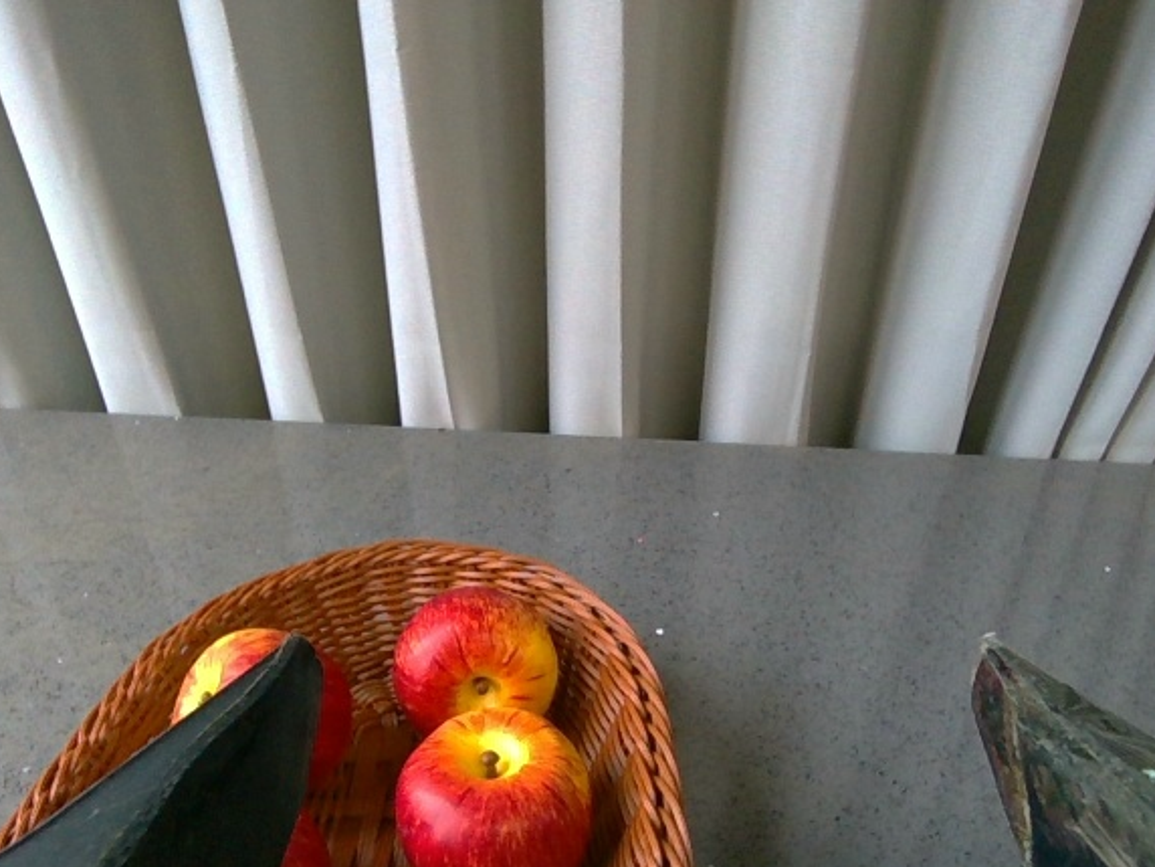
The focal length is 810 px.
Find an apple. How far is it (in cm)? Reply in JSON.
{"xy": [493, 789], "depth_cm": 27.3}
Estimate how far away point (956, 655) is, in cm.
46.0
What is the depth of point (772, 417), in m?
0.664
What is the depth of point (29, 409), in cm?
76.1
